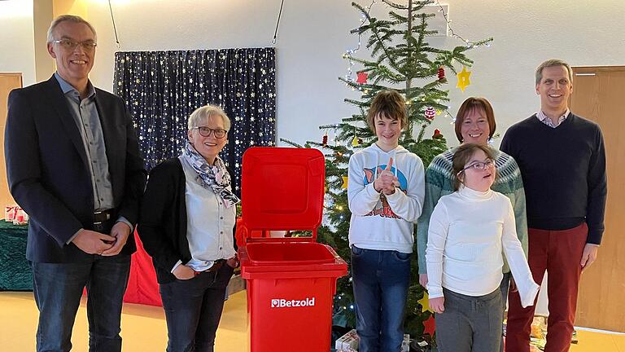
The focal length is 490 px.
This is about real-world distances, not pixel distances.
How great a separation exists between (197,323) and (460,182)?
4.20 feet

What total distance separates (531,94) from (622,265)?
1524 millimetres

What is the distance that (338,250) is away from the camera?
3.12m

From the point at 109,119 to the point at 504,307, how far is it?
1902mm

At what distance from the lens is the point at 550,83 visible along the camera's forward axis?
2402 millimetres

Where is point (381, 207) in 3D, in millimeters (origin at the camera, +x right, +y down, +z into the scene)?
(310, 141, 2199)

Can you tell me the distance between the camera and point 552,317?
101 inches

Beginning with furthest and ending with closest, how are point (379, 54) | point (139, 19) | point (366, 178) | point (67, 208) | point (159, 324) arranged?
point (139, 19), point (379, 54), point (159, 324), point (366, 178), point (67, 208)

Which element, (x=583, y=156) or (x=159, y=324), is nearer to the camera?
(x=583, y=156)

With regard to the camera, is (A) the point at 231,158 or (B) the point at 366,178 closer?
(B) the point at 366,178

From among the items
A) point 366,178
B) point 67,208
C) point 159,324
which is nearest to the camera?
point 67,208

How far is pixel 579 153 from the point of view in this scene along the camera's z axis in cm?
242

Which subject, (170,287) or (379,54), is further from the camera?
(379,54)

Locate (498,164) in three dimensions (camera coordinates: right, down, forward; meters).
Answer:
(0.86, -0.05, 2.26)

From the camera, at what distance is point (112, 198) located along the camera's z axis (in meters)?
2.03

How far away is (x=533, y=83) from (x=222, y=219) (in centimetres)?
308

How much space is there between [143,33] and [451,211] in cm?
438

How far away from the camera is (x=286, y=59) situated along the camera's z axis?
478 centimetres

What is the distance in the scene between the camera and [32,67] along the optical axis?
595 centimetres

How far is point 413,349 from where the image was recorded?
9.63 ft

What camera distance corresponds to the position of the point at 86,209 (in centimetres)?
192

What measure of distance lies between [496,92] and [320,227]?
203cm

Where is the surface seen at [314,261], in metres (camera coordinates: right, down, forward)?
(0.01, 0.37, 2.11)
